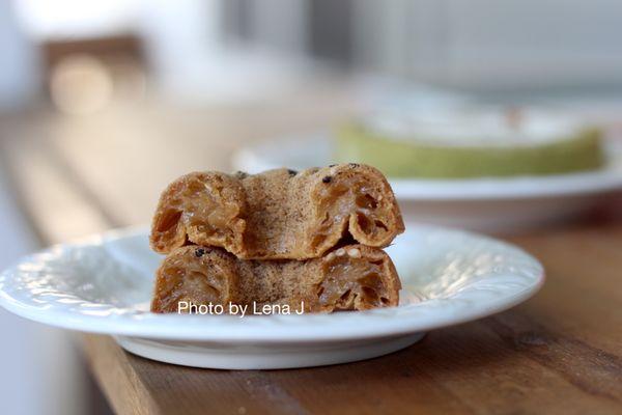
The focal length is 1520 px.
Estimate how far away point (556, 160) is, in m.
0.658
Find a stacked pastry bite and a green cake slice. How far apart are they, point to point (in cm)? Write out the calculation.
Stacked pastry bite: at (277, 239), depth ≈ 44.9 cm
Green cake slice: at (472, 146), depth ≈ 65.7 cm
Offset across the image ≈ 8.7 cm
Depth offset = 65.7 - 44.9 = 20.8 cm
Straight-line distance = sqrt(offset across the image^2 + depth offset^2) = sqrt(8.7^2 + 20.8^2) = 22.5 cm
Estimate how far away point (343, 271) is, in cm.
44.4
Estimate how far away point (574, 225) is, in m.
0.638
